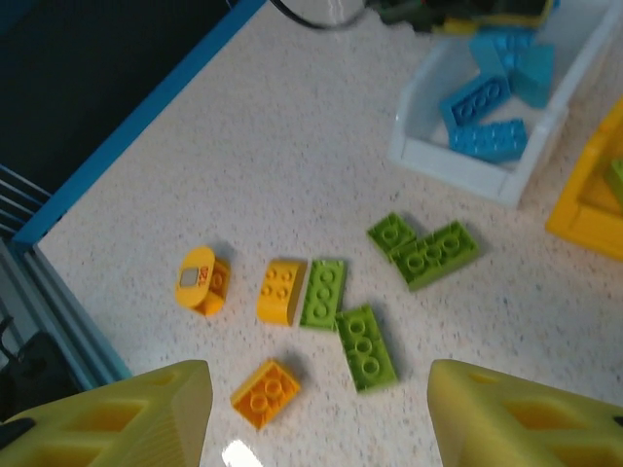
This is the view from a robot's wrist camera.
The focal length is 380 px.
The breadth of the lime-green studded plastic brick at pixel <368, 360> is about 1.2 in.
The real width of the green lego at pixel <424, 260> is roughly 1.4 in.
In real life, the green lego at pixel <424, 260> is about 2.4 in long.
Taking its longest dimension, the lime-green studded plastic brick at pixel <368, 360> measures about 2.4 in.
